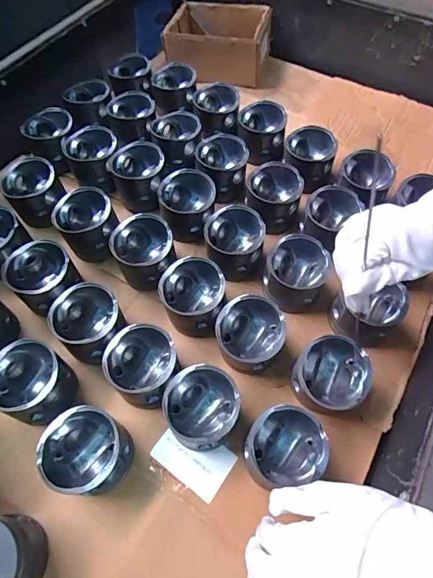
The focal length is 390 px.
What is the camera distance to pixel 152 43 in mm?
869

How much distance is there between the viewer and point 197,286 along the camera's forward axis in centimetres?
54.7

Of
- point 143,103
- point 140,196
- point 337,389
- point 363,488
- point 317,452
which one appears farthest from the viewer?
point 143,103

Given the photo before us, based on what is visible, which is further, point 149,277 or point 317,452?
point 149,277

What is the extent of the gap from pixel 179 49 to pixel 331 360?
64.7 centimetres

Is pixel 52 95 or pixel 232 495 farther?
pixel 52 95

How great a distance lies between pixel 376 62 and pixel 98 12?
1.777ft

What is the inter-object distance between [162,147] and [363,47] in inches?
18.35

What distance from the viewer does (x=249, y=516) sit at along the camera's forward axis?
0.450 m

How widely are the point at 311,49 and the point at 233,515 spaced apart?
867 millimetres

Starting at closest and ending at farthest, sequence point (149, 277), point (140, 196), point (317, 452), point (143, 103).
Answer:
point (317, 452) < point (149, 277) < point (140, 196) < point (143, 103)

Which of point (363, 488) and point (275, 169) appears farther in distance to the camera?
point (275, 169)

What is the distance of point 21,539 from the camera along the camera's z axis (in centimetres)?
39.1

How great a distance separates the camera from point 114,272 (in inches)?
23.46

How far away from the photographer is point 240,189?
0.647m

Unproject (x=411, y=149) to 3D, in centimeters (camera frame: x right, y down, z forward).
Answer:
(35.6, -25.5, 70.3)

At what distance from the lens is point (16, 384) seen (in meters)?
0.483

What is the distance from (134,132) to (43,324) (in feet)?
1.192

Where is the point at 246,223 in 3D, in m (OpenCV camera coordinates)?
(0.044, -0.098, 0.581)

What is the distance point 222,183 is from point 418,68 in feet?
1.536

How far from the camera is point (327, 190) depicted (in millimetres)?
577

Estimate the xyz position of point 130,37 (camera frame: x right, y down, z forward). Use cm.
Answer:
(-18.2, -53.2, 82.2)

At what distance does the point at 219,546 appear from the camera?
0.439 metres
